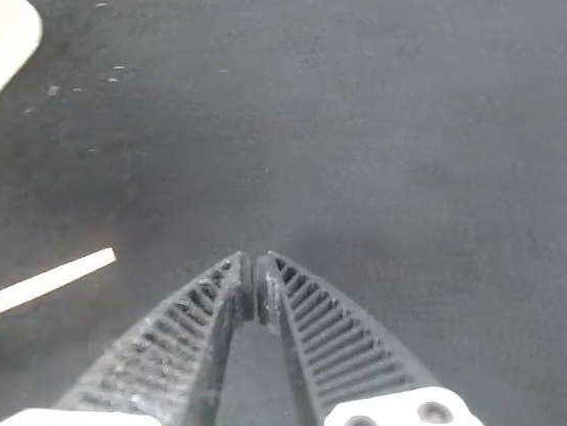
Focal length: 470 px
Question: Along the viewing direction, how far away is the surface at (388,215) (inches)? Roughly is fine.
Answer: 7 inches

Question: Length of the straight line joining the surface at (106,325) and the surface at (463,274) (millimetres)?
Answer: 121 millimetres

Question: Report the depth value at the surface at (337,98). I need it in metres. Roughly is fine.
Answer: 0.18 metres

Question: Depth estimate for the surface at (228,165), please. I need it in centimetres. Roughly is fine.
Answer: 17 centimetres

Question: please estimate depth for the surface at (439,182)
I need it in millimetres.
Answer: 174 millimetres

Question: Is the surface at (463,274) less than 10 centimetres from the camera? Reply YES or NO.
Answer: NO

